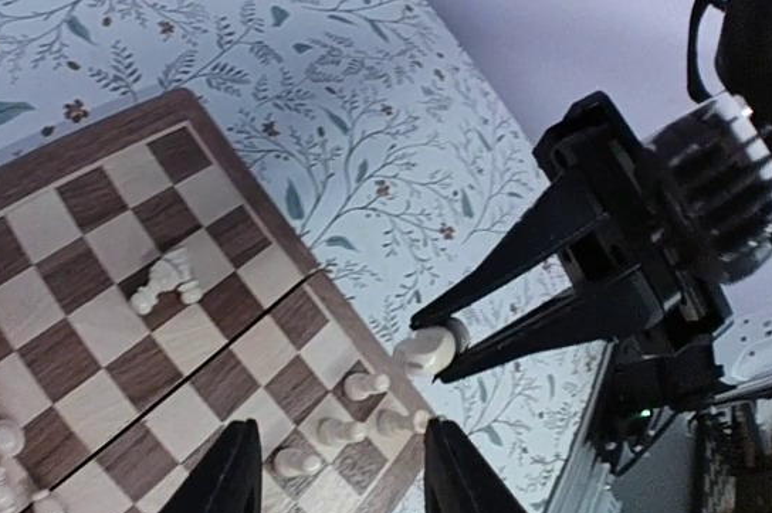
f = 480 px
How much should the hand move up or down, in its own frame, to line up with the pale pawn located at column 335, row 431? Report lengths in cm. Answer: It's 13 centimetres down.
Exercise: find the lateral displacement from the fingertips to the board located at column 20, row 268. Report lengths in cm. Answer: Estimate: 15 centimetres to the left.
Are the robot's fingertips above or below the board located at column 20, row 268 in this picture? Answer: The robot's fingertips appear below the board located at column 20, row 268 in the picture.
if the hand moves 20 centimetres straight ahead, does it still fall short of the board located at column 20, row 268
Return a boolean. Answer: false
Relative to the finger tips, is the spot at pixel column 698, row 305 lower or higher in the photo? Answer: The spot at pixel column 698, row 305 is higher in the photo.
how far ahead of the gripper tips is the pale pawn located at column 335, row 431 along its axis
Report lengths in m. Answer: 0.10 metres in the pointing direction.
